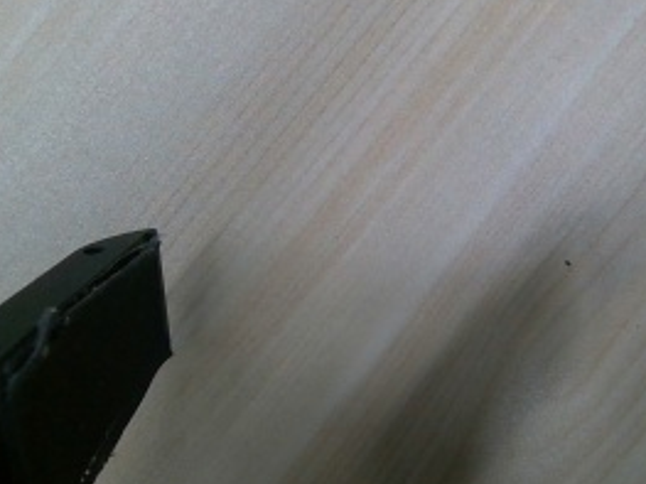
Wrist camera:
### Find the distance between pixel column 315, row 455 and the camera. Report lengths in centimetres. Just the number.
11.3

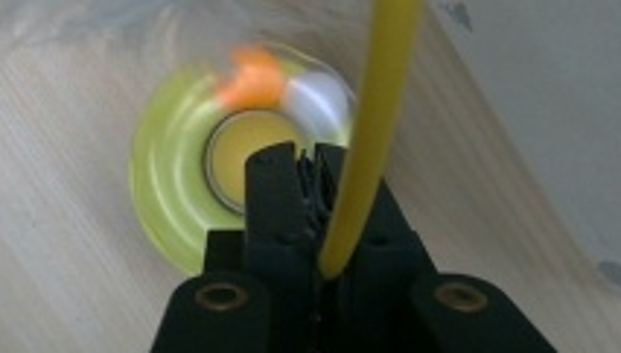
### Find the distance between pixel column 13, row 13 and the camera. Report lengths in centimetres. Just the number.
25.6

